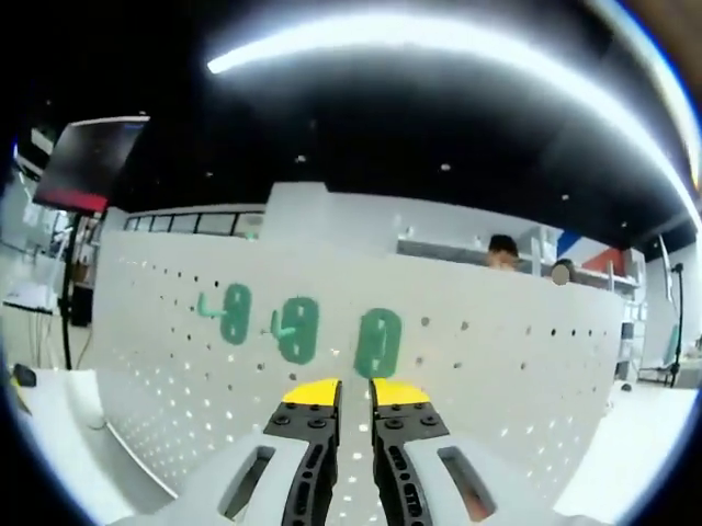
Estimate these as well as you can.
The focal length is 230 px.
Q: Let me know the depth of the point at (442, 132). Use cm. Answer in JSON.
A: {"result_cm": 173.4}
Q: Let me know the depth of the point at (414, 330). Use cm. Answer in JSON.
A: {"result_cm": 13.5}
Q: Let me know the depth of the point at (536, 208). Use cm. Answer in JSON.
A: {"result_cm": 227.3}
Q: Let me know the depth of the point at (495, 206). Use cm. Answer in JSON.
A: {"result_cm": 251.0}
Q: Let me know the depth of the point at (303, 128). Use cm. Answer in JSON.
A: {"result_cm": 196.6}
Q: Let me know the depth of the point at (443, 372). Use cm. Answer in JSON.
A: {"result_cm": 12.7}
